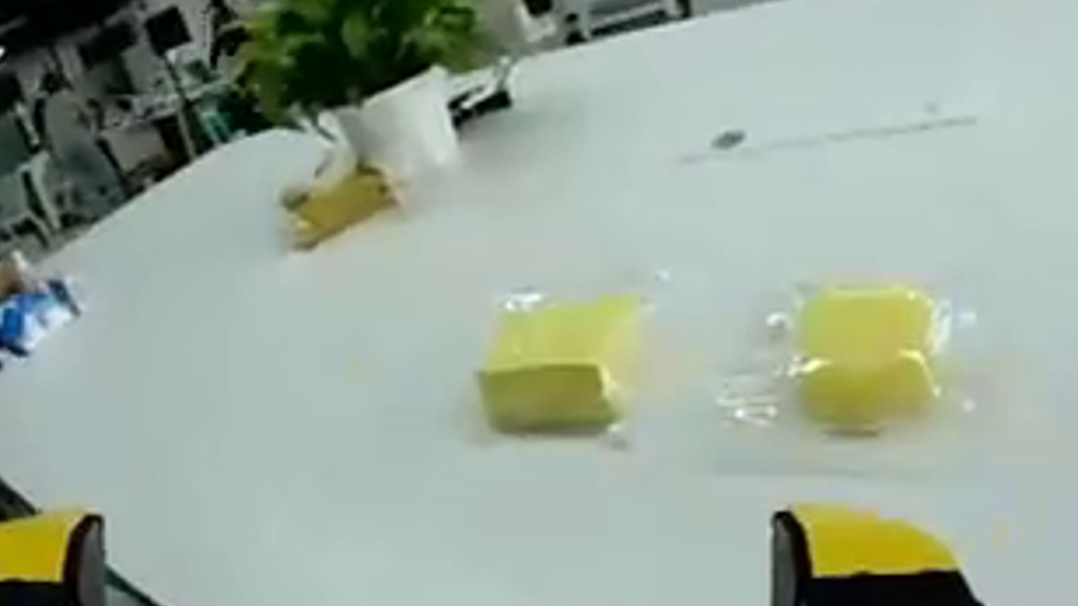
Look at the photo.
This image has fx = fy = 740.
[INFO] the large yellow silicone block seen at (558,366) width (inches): 3.5
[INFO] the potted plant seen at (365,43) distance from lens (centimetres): 87.0
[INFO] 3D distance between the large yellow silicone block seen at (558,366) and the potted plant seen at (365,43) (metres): 0.561
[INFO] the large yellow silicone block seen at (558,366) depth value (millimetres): 409
